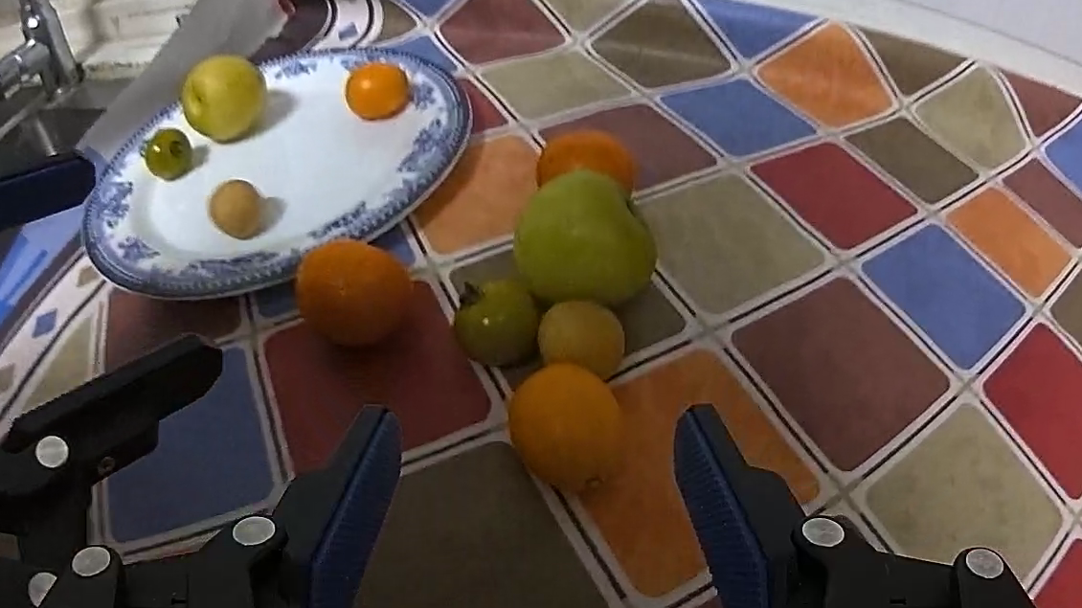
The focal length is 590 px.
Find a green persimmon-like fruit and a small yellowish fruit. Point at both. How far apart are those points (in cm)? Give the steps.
Green persimmon-like fruit: at (494, 320), depth ≈ 18.5 cm
Small yellowish fruit: at (580, 338), depth ≈ 17.9 cm
Offset in the image plane ≈ 2.7 cm
Depth offset = 18.5 - 17.9 = 0.6 cm
Total distance = √(offset in the image plane² + depth offset²) = √(2.7² + 0.6²) = 2.8 cm
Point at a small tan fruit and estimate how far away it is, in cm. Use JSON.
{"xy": [237, 208], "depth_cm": 23.5}
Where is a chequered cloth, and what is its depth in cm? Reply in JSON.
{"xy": [958, 288], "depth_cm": 21.6}
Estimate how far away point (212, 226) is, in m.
0.253
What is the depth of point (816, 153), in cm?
28.7
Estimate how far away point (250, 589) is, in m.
0.061
